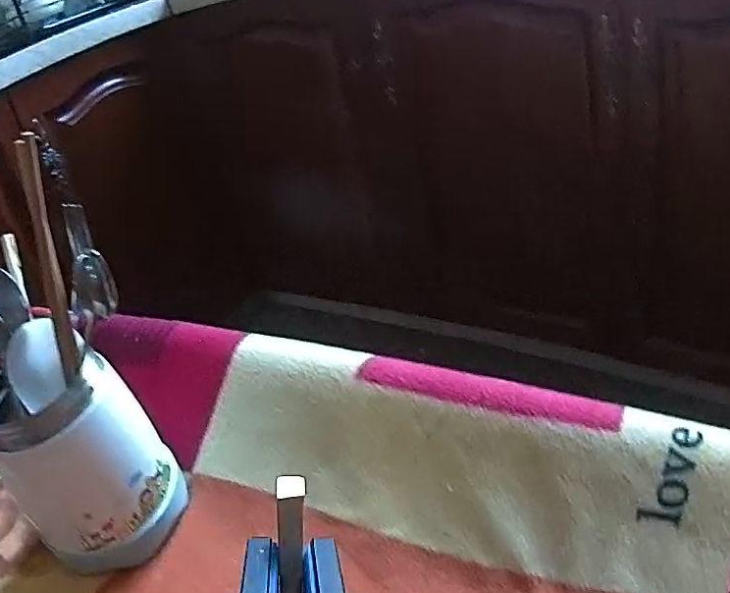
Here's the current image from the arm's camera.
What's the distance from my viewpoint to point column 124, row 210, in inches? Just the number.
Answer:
41.6
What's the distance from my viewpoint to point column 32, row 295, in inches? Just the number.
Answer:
35.8
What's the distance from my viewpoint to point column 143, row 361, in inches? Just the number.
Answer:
17.4
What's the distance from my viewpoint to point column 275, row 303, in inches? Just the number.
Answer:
56.7
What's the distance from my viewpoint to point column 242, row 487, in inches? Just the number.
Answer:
14.4
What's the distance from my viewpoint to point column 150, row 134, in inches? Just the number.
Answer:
42.9
